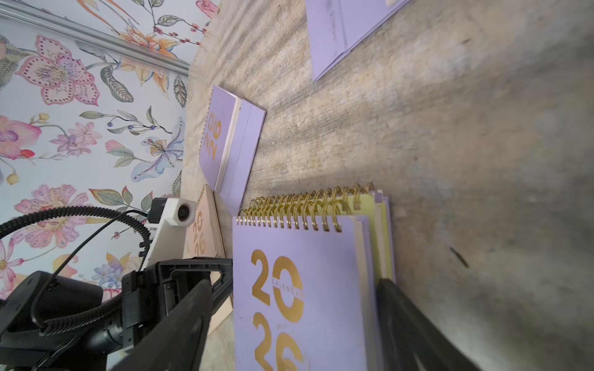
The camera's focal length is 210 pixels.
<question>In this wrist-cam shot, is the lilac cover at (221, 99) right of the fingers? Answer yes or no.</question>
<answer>No.</answer>
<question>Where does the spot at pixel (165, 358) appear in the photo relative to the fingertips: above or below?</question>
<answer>Below.</answer>
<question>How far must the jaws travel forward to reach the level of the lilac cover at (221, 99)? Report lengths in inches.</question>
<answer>Approx. 12.2 in.</answer>
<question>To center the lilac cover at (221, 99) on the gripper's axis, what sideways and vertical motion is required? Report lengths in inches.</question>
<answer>Left by 4.7 in / up by 1.6 in.</answer>
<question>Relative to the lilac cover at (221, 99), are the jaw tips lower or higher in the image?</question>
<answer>Lower.</answer>
